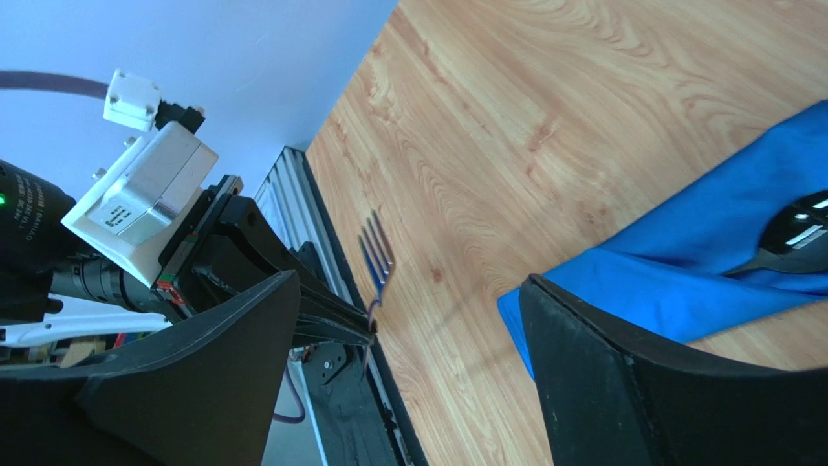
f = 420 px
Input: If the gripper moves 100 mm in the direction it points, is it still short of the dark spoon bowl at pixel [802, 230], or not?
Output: no
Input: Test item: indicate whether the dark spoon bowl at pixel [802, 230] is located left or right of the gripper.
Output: right
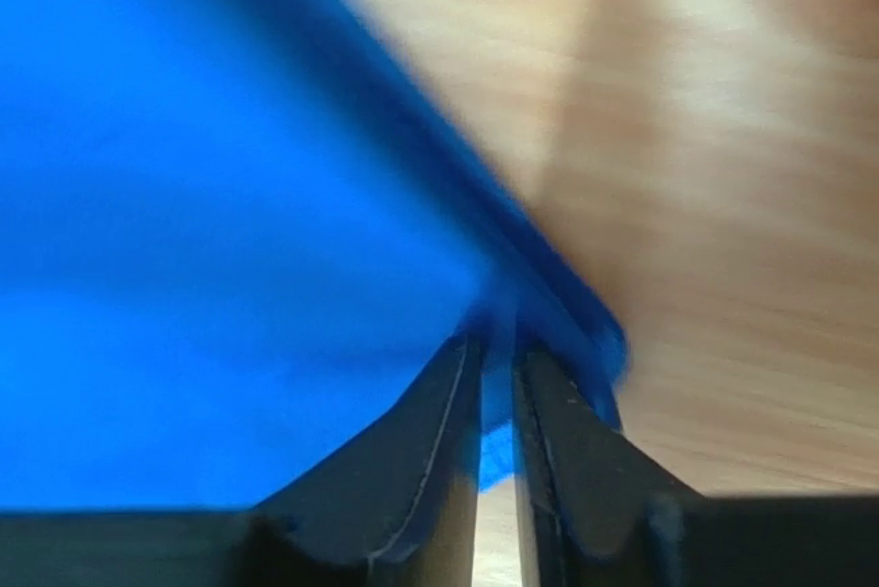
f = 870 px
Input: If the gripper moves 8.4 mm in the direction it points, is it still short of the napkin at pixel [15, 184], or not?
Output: yes
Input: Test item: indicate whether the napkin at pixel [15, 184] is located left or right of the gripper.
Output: left
